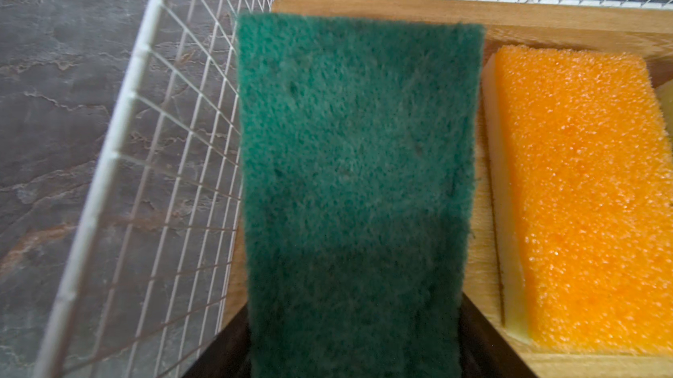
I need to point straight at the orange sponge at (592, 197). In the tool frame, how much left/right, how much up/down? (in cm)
9.3 cm to the right and 2.5 cm up

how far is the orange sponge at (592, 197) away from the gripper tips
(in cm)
10.0 cm

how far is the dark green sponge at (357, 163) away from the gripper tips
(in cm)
5.2 cm

